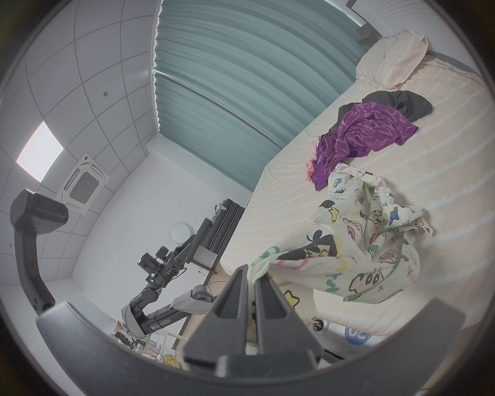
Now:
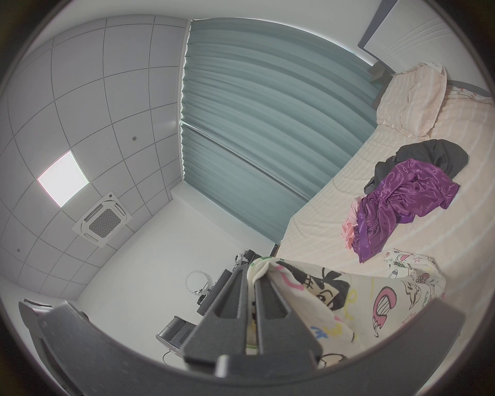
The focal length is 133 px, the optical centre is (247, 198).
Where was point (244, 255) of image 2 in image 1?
[222, 204]
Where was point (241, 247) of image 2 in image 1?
[220, 196]
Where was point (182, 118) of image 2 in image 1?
[155, 67]
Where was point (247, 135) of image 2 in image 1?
[224, 81]
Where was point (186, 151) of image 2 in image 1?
[160, 102]
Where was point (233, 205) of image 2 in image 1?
[211, 155]
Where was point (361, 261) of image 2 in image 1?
[317, 189]
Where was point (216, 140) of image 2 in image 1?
[191, 87]
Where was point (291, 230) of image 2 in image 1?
[265, 176]
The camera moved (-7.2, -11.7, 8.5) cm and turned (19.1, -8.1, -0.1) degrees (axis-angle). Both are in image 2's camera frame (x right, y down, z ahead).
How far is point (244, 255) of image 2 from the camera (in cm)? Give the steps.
Match in image 1: (222, 204)
Lens distortion: small
Without the rotation = (222, 204) rotated by (-19.1, 8.1, 0.1) degrees = (240, 250)
Shift in y = 250 - 255 = -5 px, too small to triangulate
Depth by eye ≈ 278.5 cm
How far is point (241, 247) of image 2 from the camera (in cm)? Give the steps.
Match in image 1: (220, 196)
Lens distortion: small
Without the rotation = (220, 196) rotated by (-19.1, 8.1, 0.1) degrees = (238, 241)
Shift in y = 241 - 247 = -6 px, too small to triangulate
Depth by eye ≈ 297.4 cm
